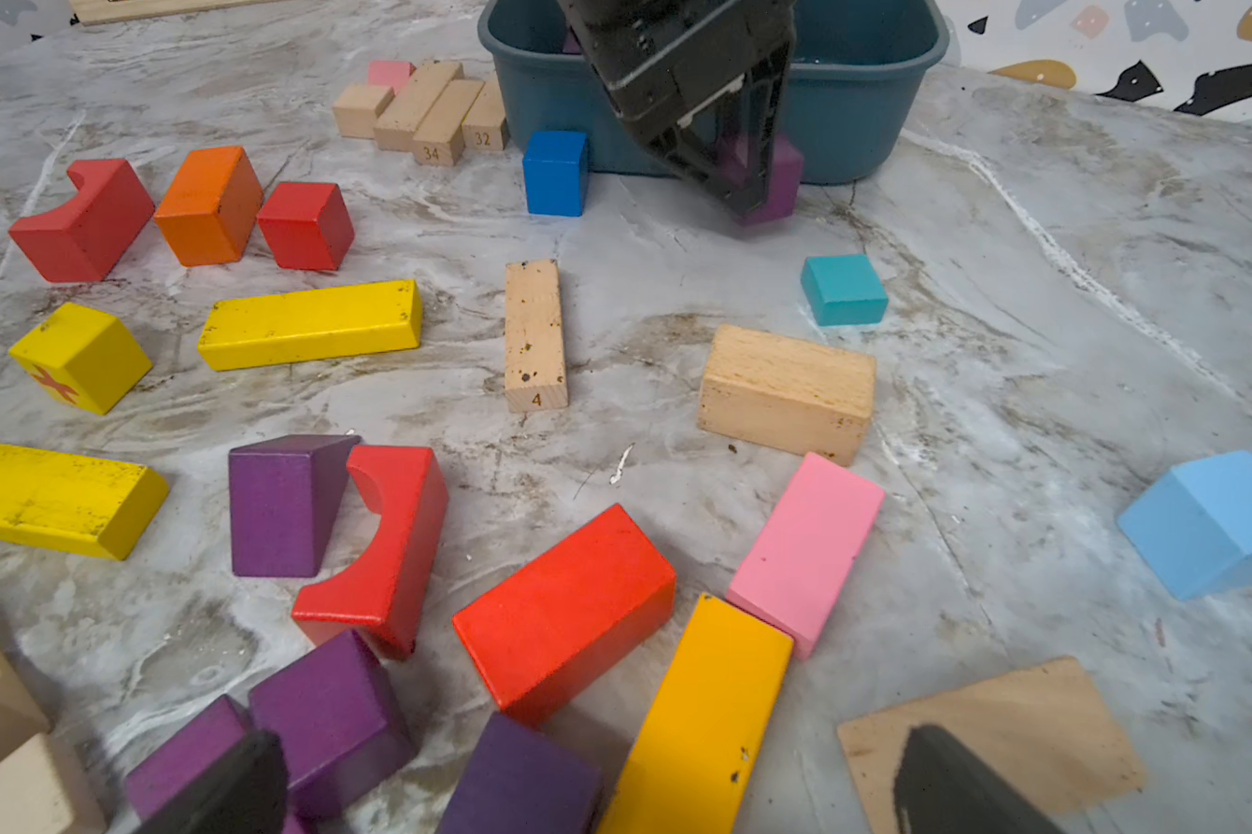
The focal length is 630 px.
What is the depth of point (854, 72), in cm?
28.6
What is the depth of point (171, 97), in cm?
44.2
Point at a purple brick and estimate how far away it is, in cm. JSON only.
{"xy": [288, 474], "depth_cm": 21.3}
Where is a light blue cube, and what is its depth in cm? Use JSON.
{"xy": [1216, 526], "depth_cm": 18.5}
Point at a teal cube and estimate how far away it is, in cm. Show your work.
Position in the image: (843, 284)
Endpoints: (805, 292), (883, 288)
Size in pixels = √((883 − 805)² + (292 − 288)²) = 78 px
True size ≈ 3.3 cm
Depth = focal length × true size ÷ size in pixels = 630 × 3.3 ÷ 78 = 26.7 cm
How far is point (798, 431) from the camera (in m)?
0.23
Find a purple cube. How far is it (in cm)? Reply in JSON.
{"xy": [512, 829], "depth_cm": 14.4}
